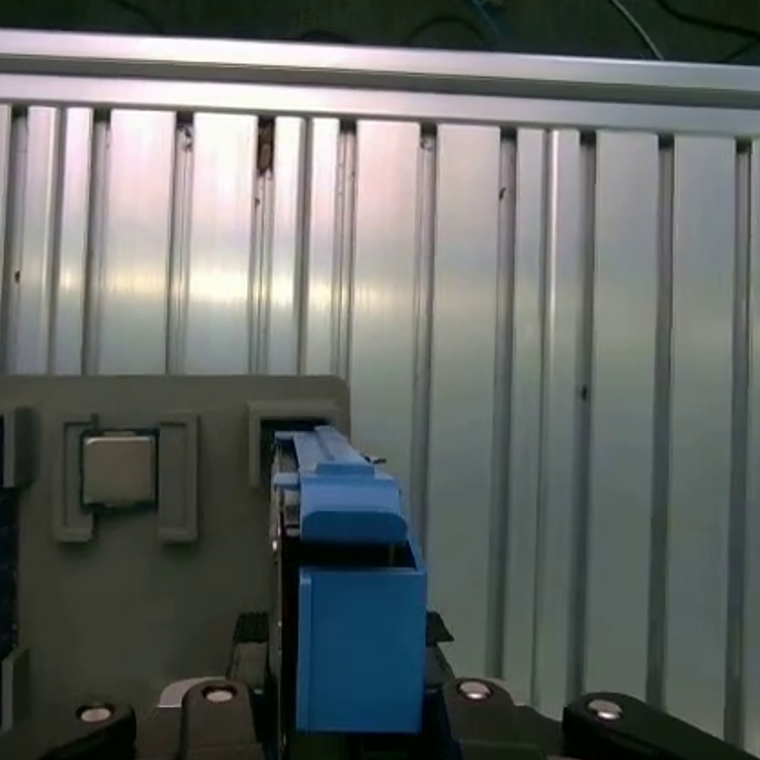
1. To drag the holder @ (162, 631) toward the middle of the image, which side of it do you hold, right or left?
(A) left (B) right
(B)
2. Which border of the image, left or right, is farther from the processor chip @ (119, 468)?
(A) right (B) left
(A)
